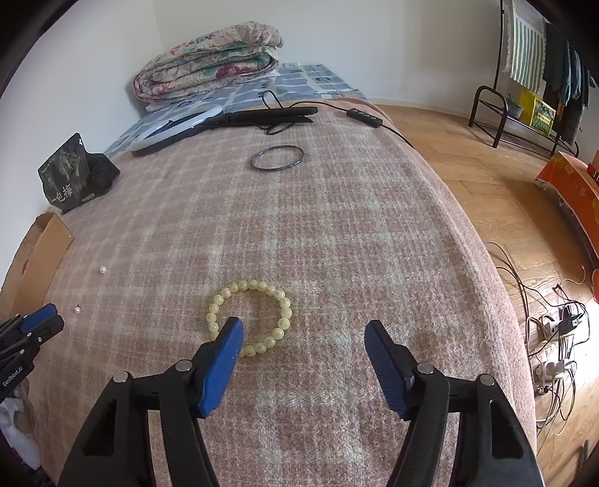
Distance between pixel (491,175) and pixel (151,379) please
(in inches) Roughly is fine.
roughly 51 inches
Depth estimate for pixel (441,285), please. (in inches) Roughly is fine.
6 inches, roughly.
Give me the range from the camera to pixel (186,189). (in inches) Roughly is fine.
Somewhere near 10 inches.
Pixel (151,379) is it farther from camera than pixel (259,68)? Yes or no?
No
From this vantage point, how far off is pixel (491,175)? (in inches) Roughly is fine.
Roughly 31 inches from the viewpoint.
